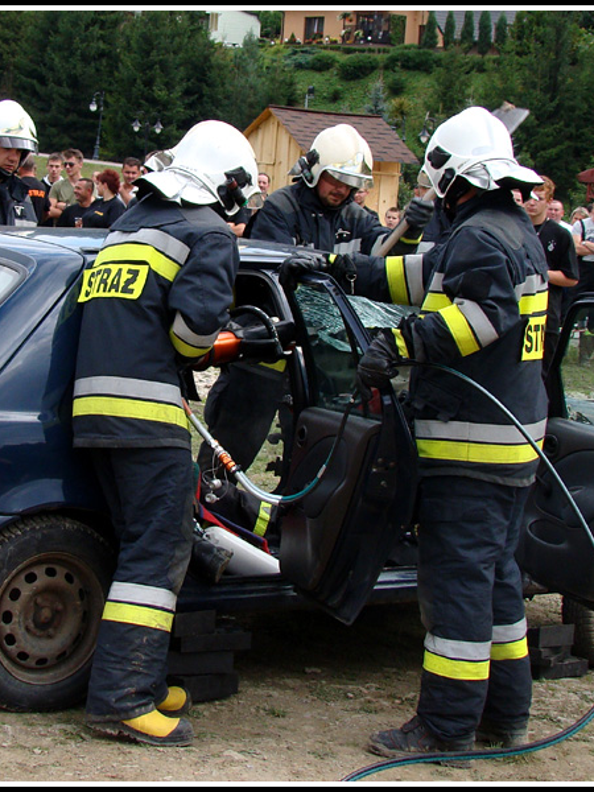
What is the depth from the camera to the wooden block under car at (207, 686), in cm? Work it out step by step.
Edge pixels: (168, 684), (239, 682)
Real size across the view: about 24.6 cm
Size in the image = sqrt((239 - 168)^2 + (684 - 682)^2) = 71 px
Focal length: about 1120 px
Distance = focal length * real size / size in the image = 1120 * 24.6 / 71 = 388.1 cm
